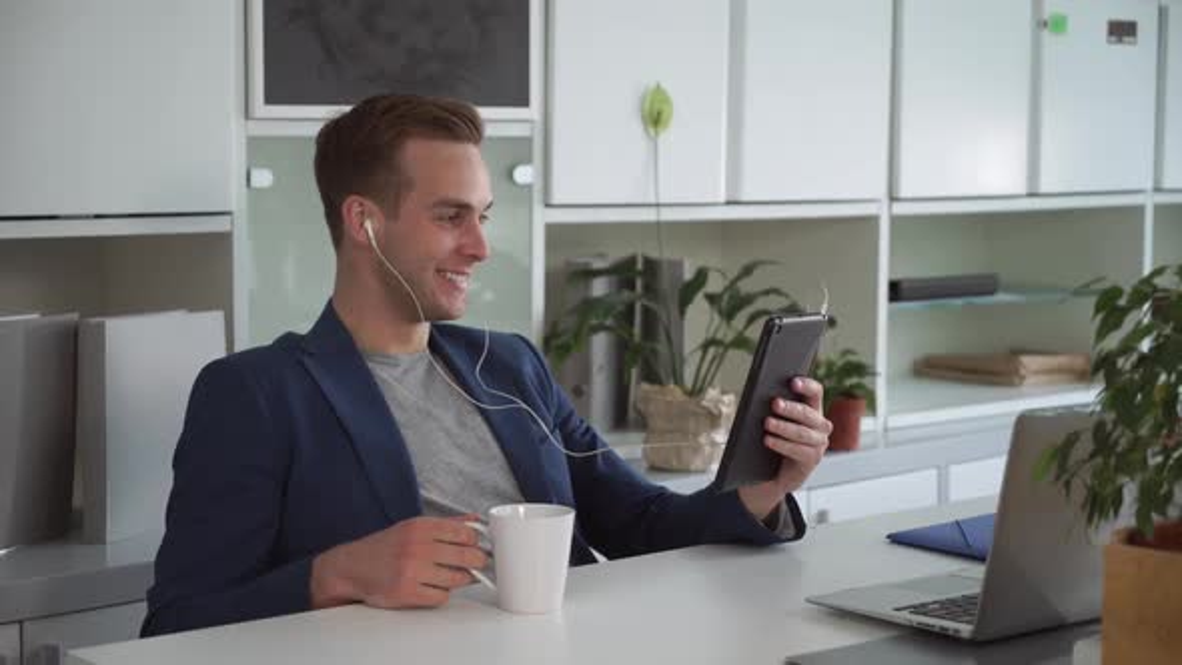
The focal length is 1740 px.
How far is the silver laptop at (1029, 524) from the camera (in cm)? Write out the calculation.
Edges: (808, 599), (1101, 597)
Physical size ~ 29.2 cm
Apparent size = sqrt((1101 - 808)**2 + (599 - 597)**2) = 293 px
Distance = focal length * physical size / apparent size = 1740 * 29.2 / 293 = 173.4 cm
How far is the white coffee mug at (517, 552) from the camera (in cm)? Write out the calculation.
Edges: (525, 503), (525, 614)
Physical size ~ 11.4 cm
Apparent size = 614 - 503 = 111 px
Distance = focal length * physical size / apparent size = 1740 * 11.4 / 111 = 178.7 cm
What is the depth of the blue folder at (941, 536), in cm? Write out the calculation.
Edges: (886, 538), (994, 517)
Physical size ~ 14.0 cm
Apparent size = sqrt((994 - 886)**2 + (538 - 517)**2) = 110 px
Distance = focal length * physical size / apparent size = 1740 * 14.0 / 110 = 221.5 cm
